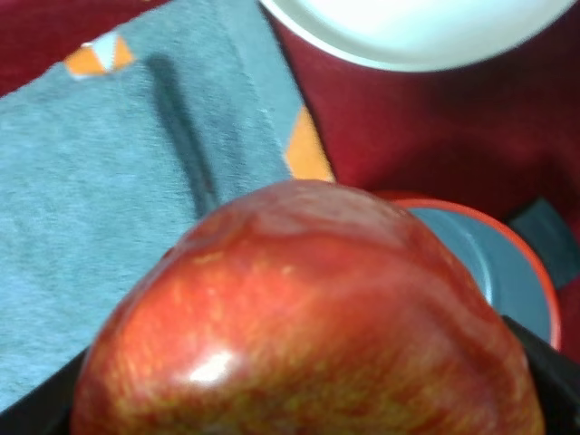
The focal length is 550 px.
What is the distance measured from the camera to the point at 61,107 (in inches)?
9.92

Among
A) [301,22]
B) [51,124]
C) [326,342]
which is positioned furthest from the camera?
[301,22]

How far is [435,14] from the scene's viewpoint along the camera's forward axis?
29.8cm

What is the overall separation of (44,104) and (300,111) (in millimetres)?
127

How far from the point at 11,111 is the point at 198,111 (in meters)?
0.086

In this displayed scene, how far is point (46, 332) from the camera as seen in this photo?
0.932 feet

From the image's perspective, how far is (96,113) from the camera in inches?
10.05

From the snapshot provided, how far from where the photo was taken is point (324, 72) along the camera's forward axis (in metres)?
0.307

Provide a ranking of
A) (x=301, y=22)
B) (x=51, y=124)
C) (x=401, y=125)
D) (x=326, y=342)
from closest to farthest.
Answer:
(x=326, y=342)
(x=51, y=124)
(x=301, y=22)
(x=401, y=125)

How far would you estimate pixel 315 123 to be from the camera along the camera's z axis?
1.022 feet

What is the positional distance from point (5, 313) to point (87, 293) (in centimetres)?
4.5

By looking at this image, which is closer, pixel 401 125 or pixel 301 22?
pixel 301 22

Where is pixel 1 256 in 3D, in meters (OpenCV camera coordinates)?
(-0.145, 0.018, 0.275)

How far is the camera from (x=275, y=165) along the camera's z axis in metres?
0.305

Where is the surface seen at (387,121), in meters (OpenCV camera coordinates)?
(0.053, -0.056, 0.314)

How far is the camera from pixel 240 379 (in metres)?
0.069

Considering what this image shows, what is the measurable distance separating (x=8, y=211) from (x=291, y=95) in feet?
0.502

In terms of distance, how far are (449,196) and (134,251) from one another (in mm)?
180

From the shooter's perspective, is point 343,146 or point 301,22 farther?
point 343,146

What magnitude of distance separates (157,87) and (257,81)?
56 millimetres

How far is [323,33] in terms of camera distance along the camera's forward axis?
28.4 cm

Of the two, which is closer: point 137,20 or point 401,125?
point 137,20

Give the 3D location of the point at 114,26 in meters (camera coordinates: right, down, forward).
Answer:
(-0.095, -0.103, 0.294)
